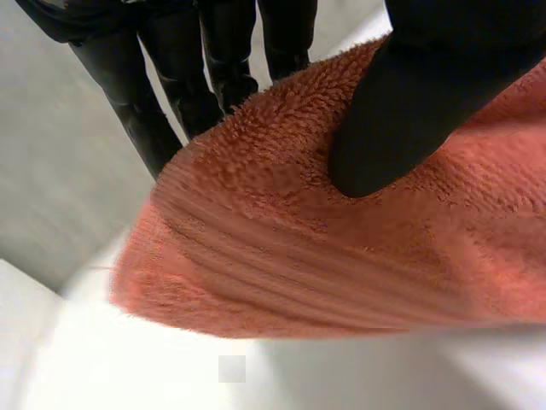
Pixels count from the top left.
Between the point at (107, 382) and the point at (28, 231), which is nearer the lens?
the point at (107, 382)
Can you tell me which is farther away, the point at (312, 361) or the point at (37, 217)?
the point at (37, 217)
Range to the point at (42, 212)?
0.572 metres
